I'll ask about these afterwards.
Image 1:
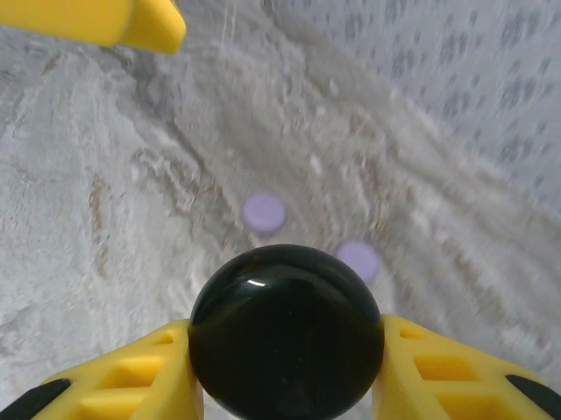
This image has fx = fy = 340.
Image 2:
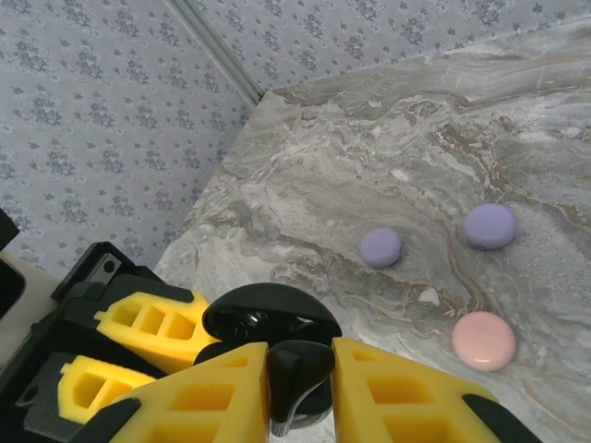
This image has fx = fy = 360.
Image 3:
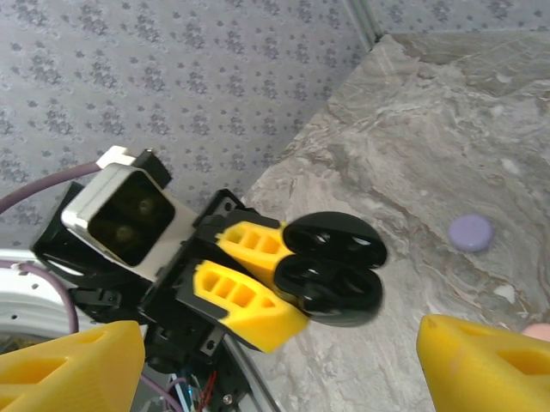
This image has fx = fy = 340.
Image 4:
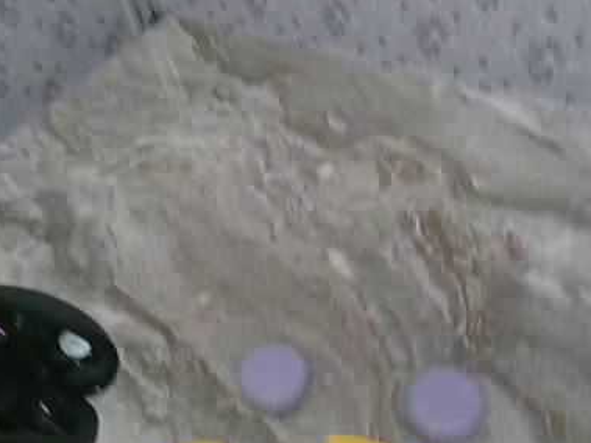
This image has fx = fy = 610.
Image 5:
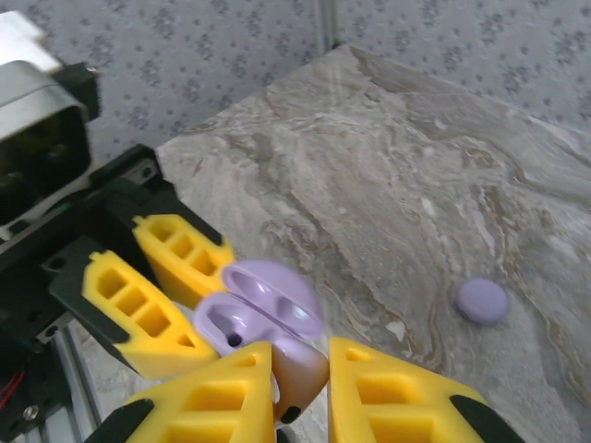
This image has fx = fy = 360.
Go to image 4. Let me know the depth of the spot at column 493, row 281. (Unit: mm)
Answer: About 466 mm
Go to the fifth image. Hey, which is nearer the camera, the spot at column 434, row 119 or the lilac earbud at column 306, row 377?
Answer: The lilac earbud at column 306, row 377
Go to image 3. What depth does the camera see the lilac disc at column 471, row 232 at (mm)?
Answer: About 414 mm
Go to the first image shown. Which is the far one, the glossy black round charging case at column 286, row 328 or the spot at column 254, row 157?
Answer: The spot at column 254, row 157
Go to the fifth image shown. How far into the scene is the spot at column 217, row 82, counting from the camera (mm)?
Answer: About 733 mm
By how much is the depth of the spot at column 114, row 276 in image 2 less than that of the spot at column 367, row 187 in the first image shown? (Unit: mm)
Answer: 280 mm
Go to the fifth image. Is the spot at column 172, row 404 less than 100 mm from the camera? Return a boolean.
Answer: True
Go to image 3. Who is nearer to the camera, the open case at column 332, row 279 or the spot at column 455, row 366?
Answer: The spot at column 455, row 366
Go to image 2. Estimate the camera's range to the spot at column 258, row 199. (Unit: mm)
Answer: About 630 mm
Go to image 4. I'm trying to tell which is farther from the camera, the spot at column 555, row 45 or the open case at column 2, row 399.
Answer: The spot at column 555, row 45
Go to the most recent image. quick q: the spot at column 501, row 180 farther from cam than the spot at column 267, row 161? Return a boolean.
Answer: False
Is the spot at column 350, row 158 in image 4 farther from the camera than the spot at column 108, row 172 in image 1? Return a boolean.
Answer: True
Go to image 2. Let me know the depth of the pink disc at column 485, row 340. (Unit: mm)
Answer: About 300 mm
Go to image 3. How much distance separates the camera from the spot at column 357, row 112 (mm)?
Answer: About 697 mm
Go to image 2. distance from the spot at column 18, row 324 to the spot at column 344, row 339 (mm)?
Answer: About 132 mm
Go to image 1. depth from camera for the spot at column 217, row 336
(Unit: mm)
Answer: About 80 mm
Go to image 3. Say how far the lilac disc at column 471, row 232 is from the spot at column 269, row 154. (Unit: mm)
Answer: About 518 mm
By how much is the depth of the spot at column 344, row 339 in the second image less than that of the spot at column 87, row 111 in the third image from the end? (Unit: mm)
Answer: 512 mm
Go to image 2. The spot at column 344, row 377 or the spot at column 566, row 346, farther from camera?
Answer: The spot at column 566, row 346
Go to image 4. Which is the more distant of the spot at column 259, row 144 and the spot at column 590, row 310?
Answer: The spot at column 259, row 144
